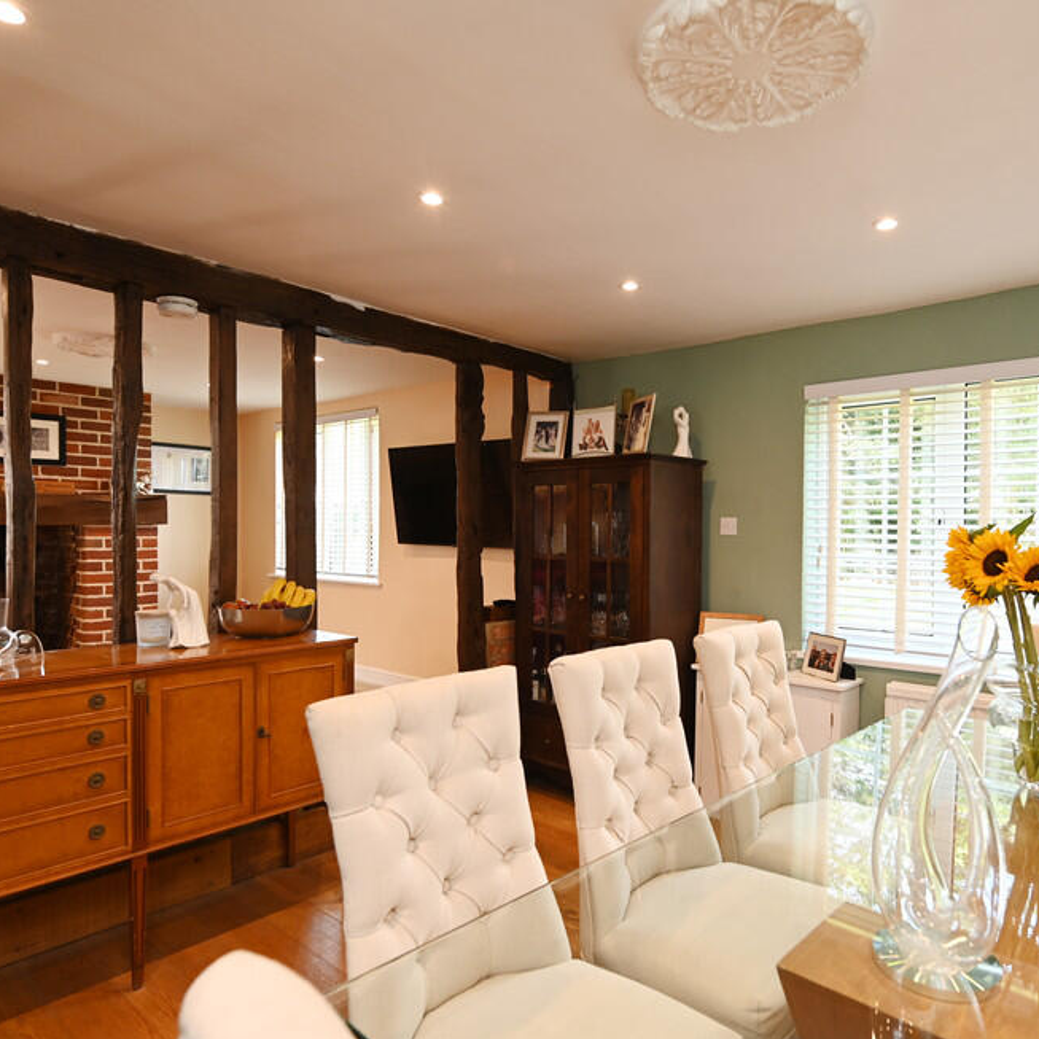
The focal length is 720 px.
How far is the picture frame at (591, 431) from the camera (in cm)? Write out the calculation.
Edge pixels: (593, 407), (593, 456)
True size ≈ 26.4 cm
Size in pixels = 456 - 407 = 49 px
Depth = focal length · true size / size in pixels = 720 · 26.4 / 49 = 387.9 cm
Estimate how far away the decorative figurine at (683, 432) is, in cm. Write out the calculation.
Edge pixels: (682, 406), (682, 458)
True size ≈ 27.0 cm
Size in pixels = 458 - 406 = 52 px
Depth = focal length · true size / size in pixels = 720 · 27.0 / 52 = 373.8 cm
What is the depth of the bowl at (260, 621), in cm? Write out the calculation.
Edge pixels: (219, 620), (312, 623)
True size ≈ 34.1 cm
Size in pixels = √((312 - 219)² + (623 - 620)²) = 93 px
Depth = focal length · true size / size in pixels = 720 · 34.1 / 93 = 264.0 cm
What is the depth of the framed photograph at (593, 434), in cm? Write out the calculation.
Edge pixels: (593, 407), (593, 457)
True size ≈ 26.5 cm
Size in pixels = 457 - 407 = 50 px
Depth = focal length · true size / size in pixels = 720 · 26.5 / 50 = 381.6 cm
